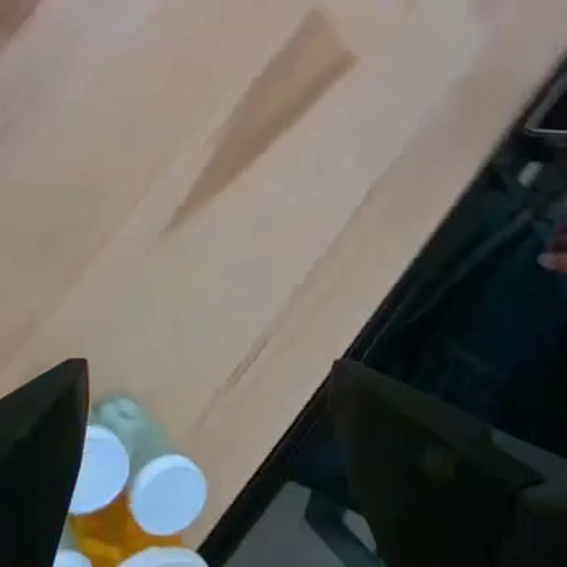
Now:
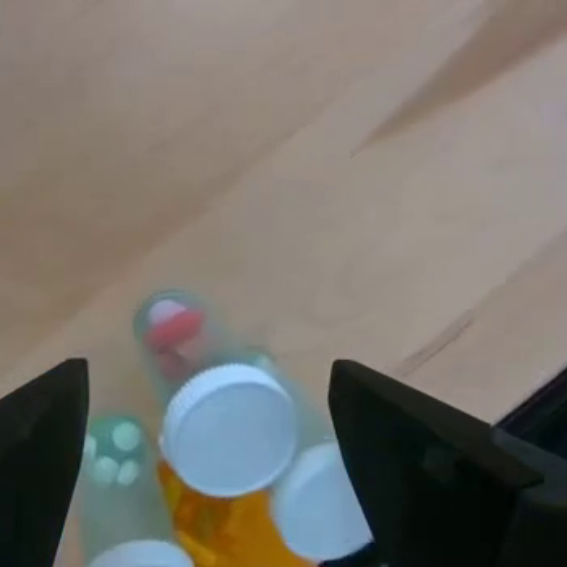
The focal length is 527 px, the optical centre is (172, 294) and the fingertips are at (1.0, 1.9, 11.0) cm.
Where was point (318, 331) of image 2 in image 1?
[161, 370]
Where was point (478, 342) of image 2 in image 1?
[277, 352]
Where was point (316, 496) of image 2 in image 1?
[161, 488]
